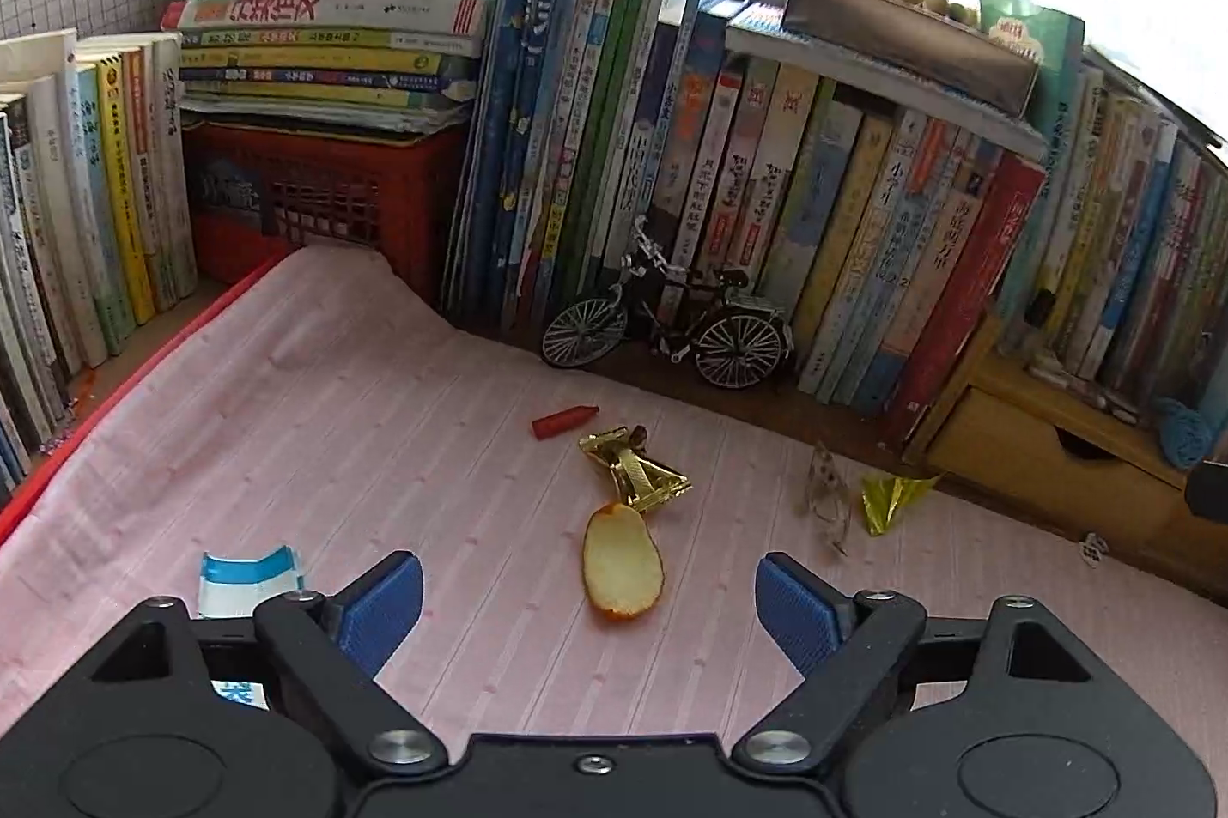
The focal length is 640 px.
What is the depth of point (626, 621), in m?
0.315
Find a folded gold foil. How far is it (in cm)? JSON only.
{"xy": [894, 498], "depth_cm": 39.2}
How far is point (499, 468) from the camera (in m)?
0.376
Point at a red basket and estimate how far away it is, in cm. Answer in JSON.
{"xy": [315, 196], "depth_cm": 42.3}
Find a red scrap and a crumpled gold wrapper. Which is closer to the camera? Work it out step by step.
Red scrap: pixel (566, 421), depth ≈ 40.3 cm
Crumpled gold wrapper: pixel (637, 466), depth ≈ 36.2 cm
Comparison: 36.2 < 40.3
Closer: crumpled gold wrapper
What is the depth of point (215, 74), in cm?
37.4
